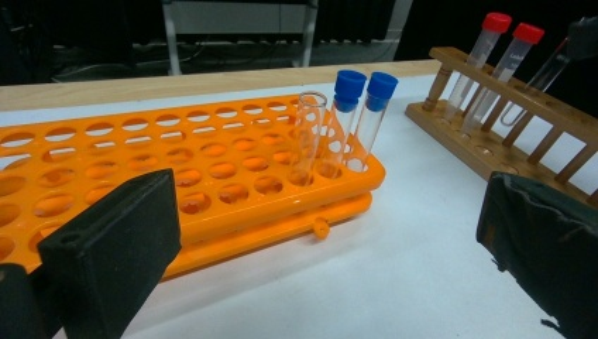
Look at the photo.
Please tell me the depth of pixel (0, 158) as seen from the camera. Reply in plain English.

From the viewpoint of this photo, pixel (0, 158) is 18.6 cm away.

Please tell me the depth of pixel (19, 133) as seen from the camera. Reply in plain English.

From the viewpoint of this photo, pixel (19, 133) is 19.7 cm away.

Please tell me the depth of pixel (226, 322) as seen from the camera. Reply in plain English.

From the viewpoint of this photo, pixel (226, 322) is 17.3 cm away.

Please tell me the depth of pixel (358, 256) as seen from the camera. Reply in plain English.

From the viewpoint of this photo, pixel (358, 256) is 21.9 cm away.

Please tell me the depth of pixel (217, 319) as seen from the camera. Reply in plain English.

From the viewpoint of this photo, pixel (217, 319) is 17.3 cm away.

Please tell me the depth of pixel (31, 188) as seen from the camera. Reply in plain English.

From the viewpoint of this photo, pixel (31, 188) is 16.6 cm away.

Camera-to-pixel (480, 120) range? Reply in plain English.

Along the camera's viewing axis, pixel (480, 120) is 32.4 cm out.

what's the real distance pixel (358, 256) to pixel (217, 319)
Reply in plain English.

Pixel (217, 319) lies at a distance from pixel (358, 256) of about 10.3 cm.

